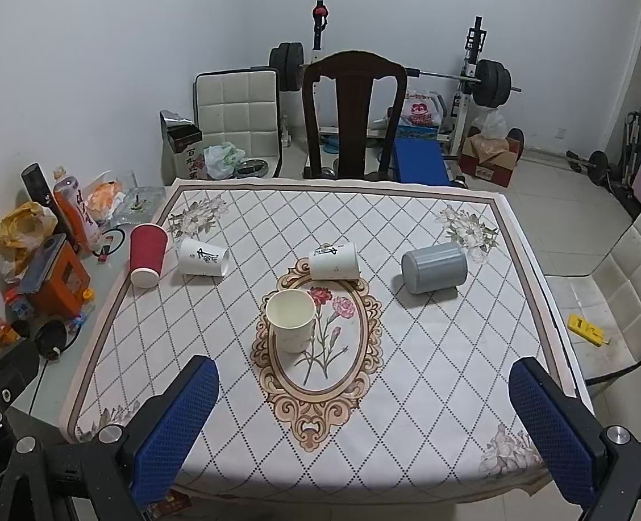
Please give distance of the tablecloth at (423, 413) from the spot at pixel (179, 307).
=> 46.7cm
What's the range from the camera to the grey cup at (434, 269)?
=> 58.5cm
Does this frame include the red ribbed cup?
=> yes
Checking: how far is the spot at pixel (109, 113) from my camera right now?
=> 88.2cm
